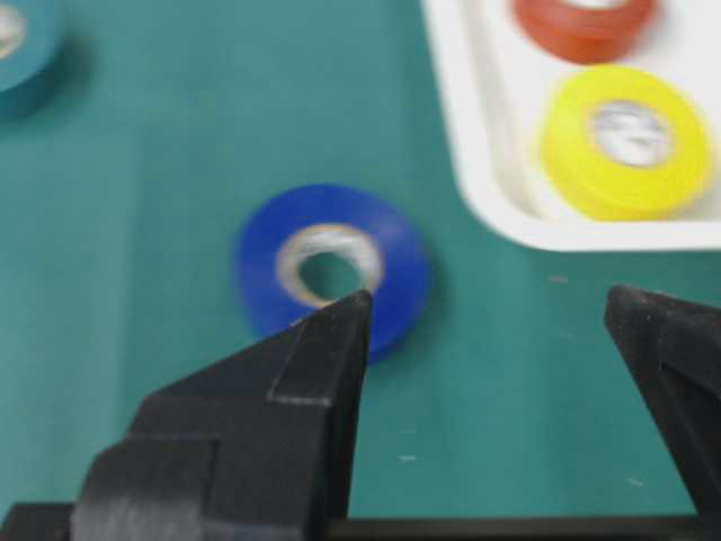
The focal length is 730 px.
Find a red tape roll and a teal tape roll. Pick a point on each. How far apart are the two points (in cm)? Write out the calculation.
Red tape roll: pixel (579, 34), depth ≈ 34.2 cm
Teal tape roll: pixel (30, 23), depth ≈ 32.6 cm
Gap in the image plane ≈ 25.0 cm
Depth gap = 34.2 − 32.6 = 1.6 cm
Distance = √(gap in the image plane² + depth gap²) = √(25.0² + 1.6²) = 25.1 cm
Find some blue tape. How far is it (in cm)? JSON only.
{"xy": [304, 207], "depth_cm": 29.4}
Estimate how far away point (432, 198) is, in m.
0.320
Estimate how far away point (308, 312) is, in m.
0.272
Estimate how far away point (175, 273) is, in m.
0.296
